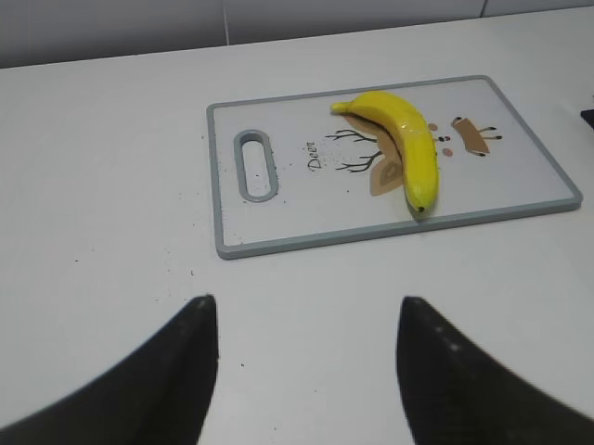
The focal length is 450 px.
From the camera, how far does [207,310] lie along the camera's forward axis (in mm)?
107

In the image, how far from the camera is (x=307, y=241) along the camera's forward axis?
0.423 m

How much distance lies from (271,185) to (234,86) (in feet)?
0.607

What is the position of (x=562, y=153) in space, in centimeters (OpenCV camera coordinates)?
(29.0, -6.1, 50.7)

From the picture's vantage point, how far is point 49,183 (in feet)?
1.557

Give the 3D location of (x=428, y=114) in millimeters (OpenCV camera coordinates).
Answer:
(152, -112, 541)

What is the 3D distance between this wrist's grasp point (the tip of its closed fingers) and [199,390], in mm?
32

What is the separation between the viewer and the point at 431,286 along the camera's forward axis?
1.313 feet

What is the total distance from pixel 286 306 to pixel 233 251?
0.071m

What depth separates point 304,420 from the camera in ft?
1.081

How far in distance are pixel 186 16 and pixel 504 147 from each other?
0.456 metres

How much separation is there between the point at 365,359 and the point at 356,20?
521 mm

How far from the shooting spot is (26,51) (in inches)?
25.11

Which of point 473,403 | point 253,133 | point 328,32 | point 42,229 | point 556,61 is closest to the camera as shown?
point 473,403

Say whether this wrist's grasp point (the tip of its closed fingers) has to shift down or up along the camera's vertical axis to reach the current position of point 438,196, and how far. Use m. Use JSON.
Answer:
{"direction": "up", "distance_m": 0.045}

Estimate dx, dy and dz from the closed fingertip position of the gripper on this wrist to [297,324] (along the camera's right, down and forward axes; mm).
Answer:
(-4, 63, 256)

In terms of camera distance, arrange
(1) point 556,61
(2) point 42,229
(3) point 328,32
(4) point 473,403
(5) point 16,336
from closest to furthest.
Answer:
1. (4) point 473,403
2. (5) point 16,336
3. (2) point 42,229
4. (1) point 556,61
5. (3) point 328,32

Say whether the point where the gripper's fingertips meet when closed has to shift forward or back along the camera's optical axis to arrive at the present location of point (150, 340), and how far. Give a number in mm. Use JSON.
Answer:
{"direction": "back", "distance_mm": 27}

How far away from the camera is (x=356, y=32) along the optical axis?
0.671m

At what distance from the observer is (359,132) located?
52.2 centimetres

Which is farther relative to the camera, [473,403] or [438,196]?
[438,196]

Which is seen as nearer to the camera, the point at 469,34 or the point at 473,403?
the point at 473,403

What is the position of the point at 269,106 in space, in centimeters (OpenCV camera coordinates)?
(-3.7, -12.5, 55.3)

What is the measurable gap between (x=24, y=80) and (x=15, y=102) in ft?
0.153

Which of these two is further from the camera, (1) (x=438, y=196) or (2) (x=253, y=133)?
(2) (x=253, y=133)

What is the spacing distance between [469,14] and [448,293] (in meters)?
0.508

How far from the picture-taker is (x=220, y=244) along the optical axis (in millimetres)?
420
